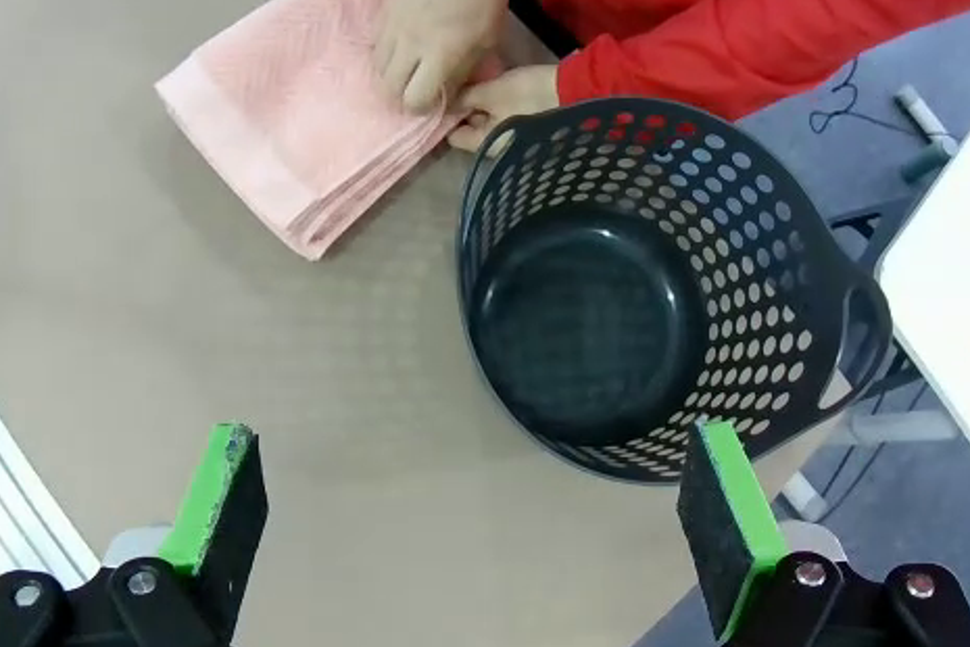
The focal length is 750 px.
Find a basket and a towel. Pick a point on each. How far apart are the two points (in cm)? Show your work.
Basket: pixel (658, 282), depth: about 63.5 cm
Towel: pixel (282, 105), depth: about 59.7 cm
Difference across the image: about 34.9 cm
Depth difference = 63.5 - 59.7 = 3.8 cm
Straight-line distance = sqrt(difference across the image^2 + depth difference^2) = sqrt(34.9^2 + 3.8^2) = 35.1 cm
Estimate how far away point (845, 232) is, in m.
1.582
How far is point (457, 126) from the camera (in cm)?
64.6
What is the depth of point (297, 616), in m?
0.553
